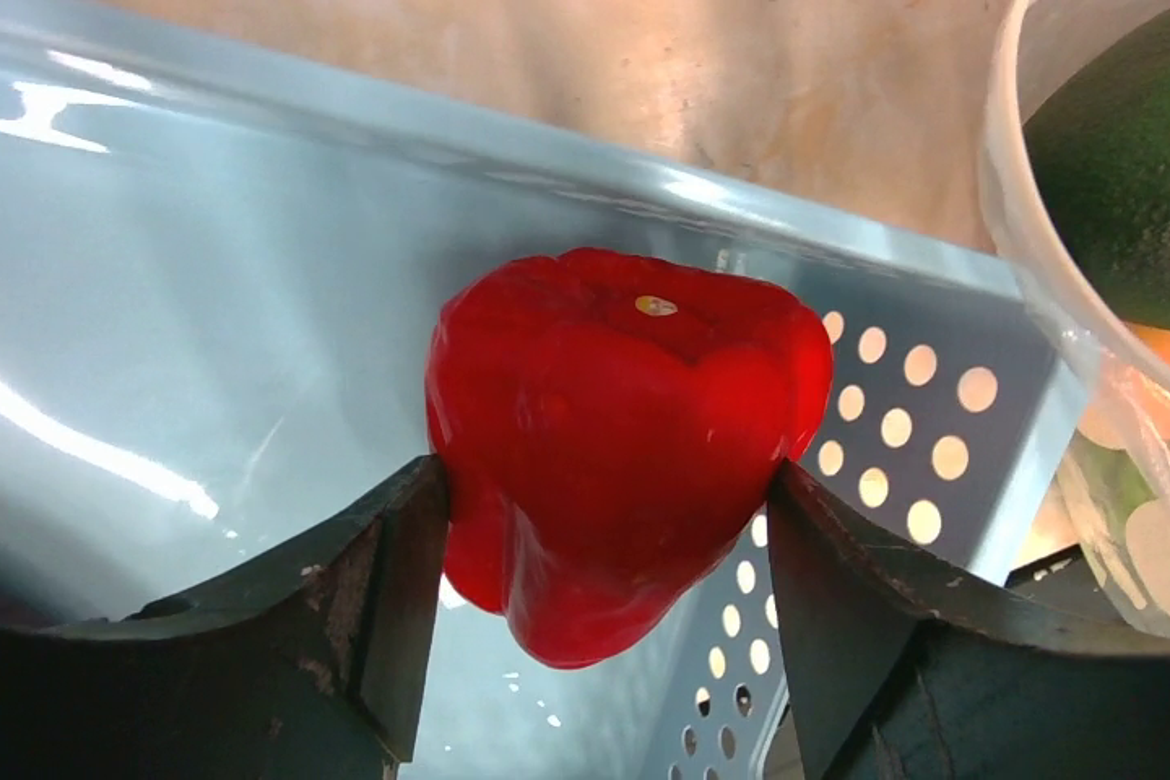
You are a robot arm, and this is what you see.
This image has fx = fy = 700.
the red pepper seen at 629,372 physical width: 6.5 centimetres.
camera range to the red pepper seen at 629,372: 10.6 centimetres.
